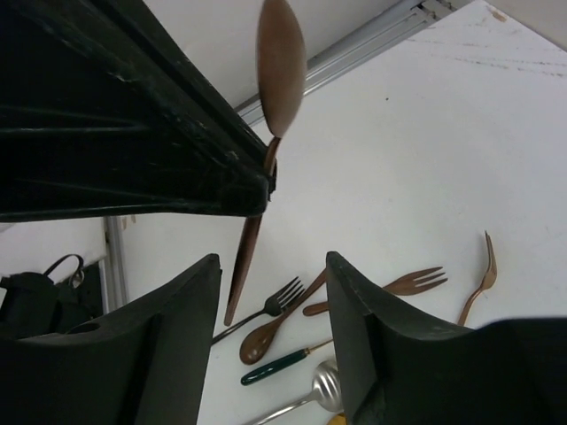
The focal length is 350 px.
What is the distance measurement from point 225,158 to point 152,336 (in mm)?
45

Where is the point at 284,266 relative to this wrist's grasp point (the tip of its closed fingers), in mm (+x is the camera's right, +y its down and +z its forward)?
(5, 47, 305)

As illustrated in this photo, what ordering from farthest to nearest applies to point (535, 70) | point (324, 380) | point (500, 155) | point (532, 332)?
point (535, 70) > point (500, 155) > point (324, 380) > point (532, 332)

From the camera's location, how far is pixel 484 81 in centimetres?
47.5

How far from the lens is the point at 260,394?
39.2 centimetres

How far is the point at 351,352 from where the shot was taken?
0.088 metres

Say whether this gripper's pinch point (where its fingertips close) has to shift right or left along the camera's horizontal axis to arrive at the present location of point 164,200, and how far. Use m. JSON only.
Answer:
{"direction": "left", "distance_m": 0.029}

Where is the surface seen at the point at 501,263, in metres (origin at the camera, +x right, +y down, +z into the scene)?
(0.229, 0.051, 0.367)

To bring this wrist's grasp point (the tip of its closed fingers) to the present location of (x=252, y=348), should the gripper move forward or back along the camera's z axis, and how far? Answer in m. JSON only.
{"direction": "forward", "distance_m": 0.264}

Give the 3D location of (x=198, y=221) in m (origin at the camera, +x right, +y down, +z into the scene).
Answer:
(-0.135, 0.010, 0.541)

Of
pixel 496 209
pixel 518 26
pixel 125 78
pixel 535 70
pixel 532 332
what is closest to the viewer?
pixel 532 332

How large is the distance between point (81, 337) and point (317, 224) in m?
0.410

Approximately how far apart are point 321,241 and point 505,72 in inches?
13.44

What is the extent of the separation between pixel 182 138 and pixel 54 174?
0.037m

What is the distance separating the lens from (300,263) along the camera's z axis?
449mm

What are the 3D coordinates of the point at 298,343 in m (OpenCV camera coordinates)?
(0.015, 0.148, 0.404)

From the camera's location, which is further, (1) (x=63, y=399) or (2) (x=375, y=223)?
(2) (x=375, y=223)

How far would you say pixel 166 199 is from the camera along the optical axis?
9.8cm

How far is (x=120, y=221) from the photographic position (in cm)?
60.5

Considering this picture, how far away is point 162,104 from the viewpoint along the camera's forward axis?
0.268 ft

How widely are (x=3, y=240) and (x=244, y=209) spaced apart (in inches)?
32.13

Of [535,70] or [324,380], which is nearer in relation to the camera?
[324,380]

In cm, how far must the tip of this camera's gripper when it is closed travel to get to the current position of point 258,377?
29.6

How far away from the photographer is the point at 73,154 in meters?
0.089

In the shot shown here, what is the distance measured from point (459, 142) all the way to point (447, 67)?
0.137m

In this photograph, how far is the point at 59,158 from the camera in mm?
89
